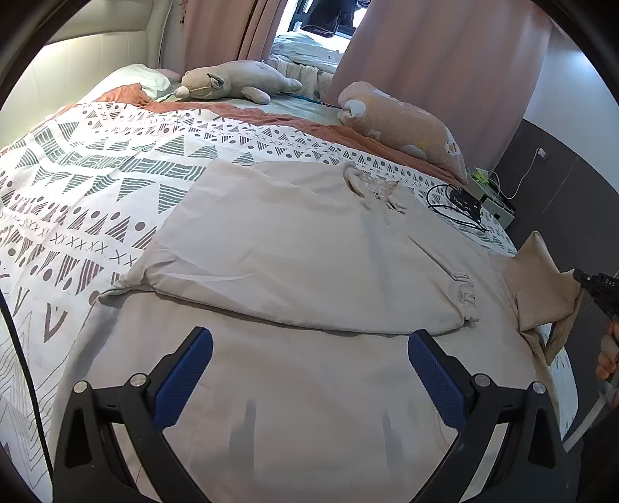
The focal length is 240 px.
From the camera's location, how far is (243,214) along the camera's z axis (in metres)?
0.299

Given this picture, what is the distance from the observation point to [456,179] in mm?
873

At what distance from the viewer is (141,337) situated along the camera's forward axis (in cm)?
15.8

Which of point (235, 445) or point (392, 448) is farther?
point (392, 448)

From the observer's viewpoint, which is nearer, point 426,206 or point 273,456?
point 273,456

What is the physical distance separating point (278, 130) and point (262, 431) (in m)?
0.635

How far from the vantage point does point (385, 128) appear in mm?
769

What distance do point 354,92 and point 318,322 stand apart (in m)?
1.004

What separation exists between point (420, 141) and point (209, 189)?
85.1 centimetres

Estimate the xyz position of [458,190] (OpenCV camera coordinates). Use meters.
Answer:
(0.496, -0.238, 0.649)

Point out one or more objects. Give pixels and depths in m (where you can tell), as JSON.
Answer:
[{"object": "plush toy", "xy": [232, 81], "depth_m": 0.742}, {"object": "large beige garment", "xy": [310, 263], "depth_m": 0.272}, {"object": "patterned duvet", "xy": [89, 201]}, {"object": "orange pillow", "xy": [402, 128], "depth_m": 0.774}, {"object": "gathered sleeve cuff", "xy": [466, 298], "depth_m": 0.301}]

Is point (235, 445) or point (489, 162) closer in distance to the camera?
point (235, 445)

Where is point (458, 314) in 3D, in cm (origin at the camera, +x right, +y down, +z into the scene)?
(20.2, 7.0, 27.1)

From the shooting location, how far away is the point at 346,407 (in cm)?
17.1

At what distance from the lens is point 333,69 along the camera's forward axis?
1082mm

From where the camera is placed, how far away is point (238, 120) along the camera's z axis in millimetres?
580

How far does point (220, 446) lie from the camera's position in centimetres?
12.1

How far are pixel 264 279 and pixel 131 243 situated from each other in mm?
169
